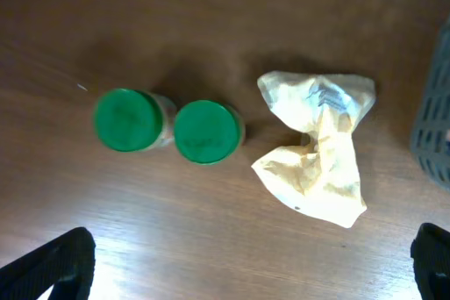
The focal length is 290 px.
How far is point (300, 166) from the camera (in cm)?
33.1
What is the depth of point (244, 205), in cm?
38.0
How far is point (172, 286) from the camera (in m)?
0.394
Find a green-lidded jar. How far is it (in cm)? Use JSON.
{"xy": [209, 128], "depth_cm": 28.9}
